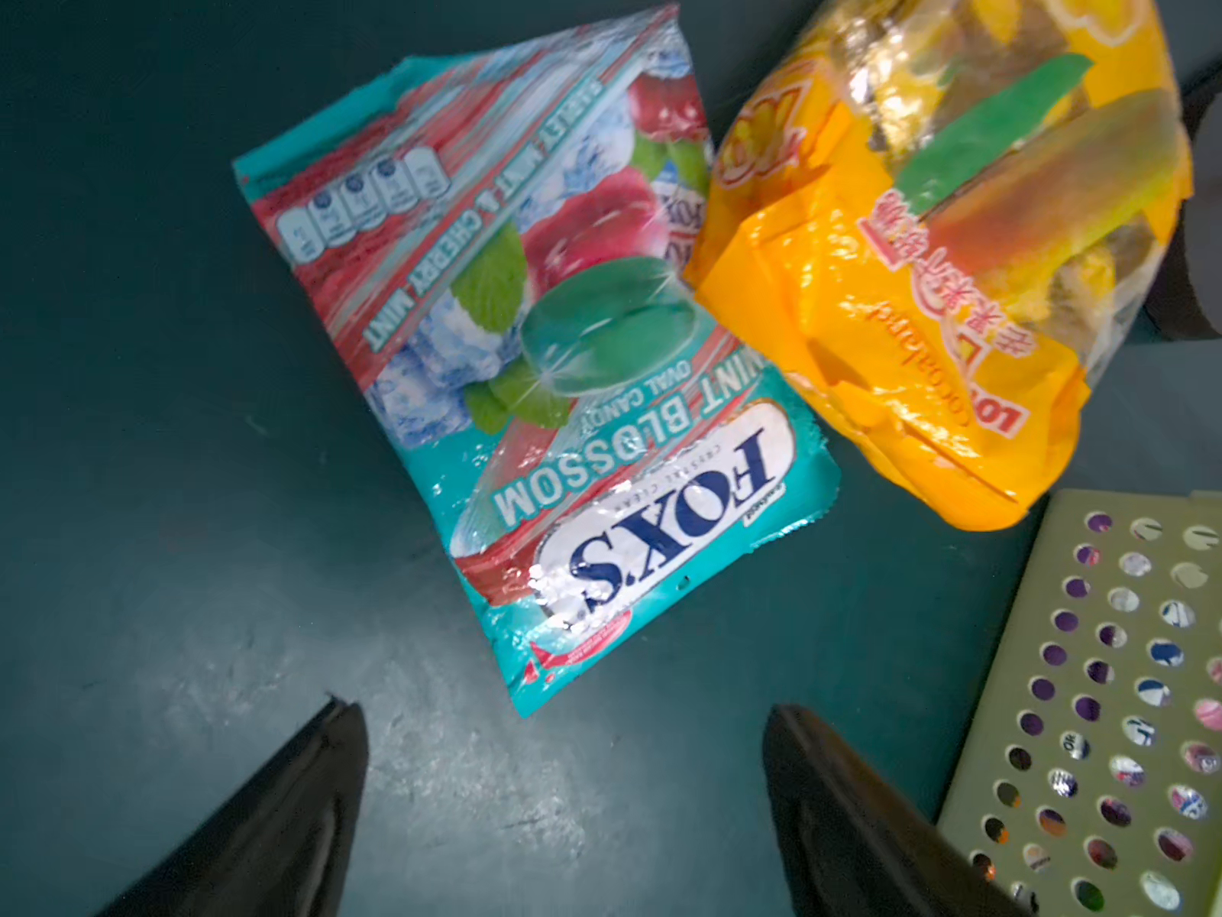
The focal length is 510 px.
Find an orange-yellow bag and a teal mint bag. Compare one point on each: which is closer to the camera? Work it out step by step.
Orange-yellow bag: pixel (953, 170), depth ≈ 14.9 cm
Teal mint bag: pixel (480, 208), depth ≈ 12.7 cm
Depths: 12.7 < 14.9
Closer to the camera: teal mint bag
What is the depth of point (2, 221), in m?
0.113
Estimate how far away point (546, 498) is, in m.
0.141
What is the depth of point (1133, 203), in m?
0.157
